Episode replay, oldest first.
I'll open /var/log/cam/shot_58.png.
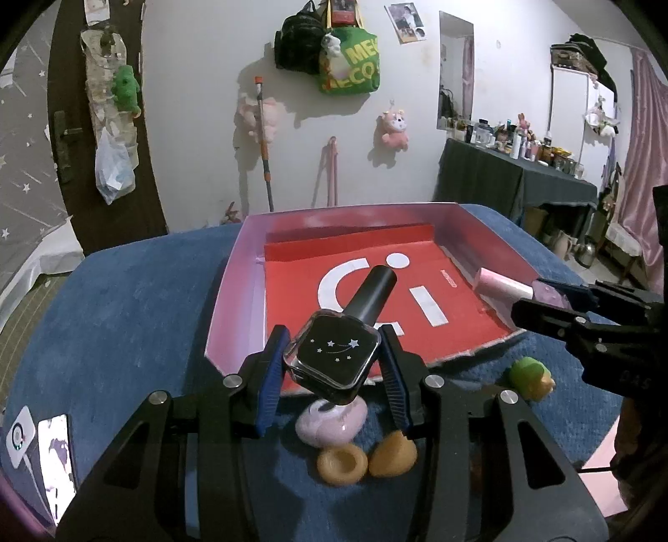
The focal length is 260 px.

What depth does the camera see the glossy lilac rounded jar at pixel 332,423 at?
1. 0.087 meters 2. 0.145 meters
2
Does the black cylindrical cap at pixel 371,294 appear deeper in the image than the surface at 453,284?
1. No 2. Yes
1
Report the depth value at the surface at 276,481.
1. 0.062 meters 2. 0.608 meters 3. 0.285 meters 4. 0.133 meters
4
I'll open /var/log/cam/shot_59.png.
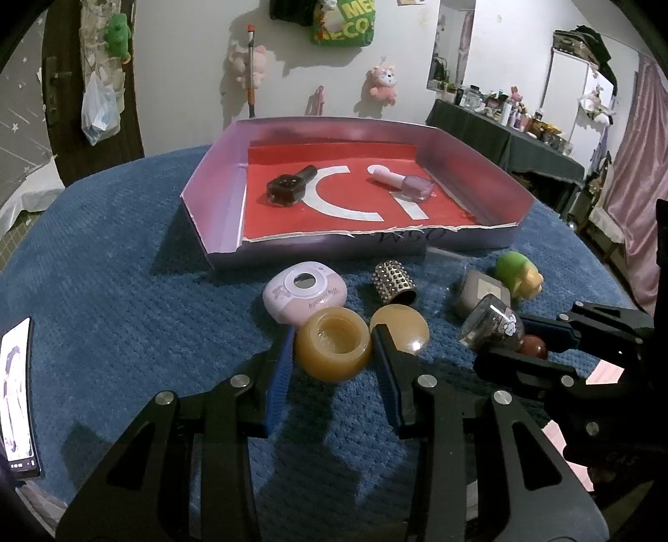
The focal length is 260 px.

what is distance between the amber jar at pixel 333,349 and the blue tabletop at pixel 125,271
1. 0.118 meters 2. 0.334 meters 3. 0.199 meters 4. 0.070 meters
3
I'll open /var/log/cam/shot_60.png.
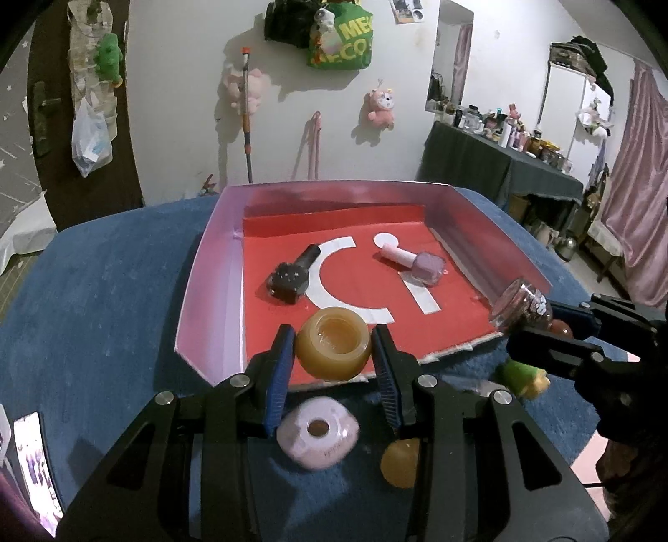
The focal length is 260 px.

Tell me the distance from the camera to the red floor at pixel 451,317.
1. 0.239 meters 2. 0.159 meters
1
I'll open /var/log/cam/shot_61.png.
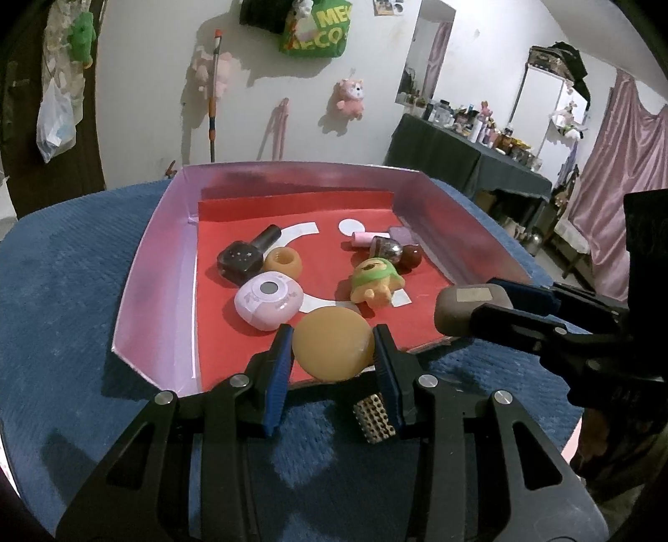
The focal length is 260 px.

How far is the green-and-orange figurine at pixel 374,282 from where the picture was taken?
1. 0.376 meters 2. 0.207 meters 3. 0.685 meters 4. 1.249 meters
2
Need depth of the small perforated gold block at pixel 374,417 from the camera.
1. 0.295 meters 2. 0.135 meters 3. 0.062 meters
2
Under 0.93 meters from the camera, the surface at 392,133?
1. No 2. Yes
1
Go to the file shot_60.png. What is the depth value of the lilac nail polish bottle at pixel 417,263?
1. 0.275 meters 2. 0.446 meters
1
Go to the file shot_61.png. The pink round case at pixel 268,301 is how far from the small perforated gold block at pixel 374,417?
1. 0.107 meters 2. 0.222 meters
1
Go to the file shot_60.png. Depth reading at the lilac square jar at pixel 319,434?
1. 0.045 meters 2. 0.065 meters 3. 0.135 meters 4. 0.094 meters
3
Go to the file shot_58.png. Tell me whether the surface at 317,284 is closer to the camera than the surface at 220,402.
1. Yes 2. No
2
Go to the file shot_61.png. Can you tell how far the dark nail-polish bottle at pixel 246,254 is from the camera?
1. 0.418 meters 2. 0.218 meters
2
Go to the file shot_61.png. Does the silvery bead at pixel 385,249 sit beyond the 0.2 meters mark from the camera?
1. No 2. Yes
2
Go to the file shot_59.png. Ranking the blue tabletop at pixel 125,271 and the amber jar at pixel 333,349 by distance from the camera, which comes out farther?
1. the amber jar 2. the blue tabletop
2
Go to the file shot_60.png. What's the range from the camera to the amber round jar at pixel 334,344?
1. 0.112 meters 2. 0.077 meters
1
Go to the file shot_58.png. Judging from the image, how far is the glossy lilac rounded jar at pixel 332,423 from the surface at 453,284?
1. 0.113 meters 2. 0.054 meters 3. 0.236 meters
3
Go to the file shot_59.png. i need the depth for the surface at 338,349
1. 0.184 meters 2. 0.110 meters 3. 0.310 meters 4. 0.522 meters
2
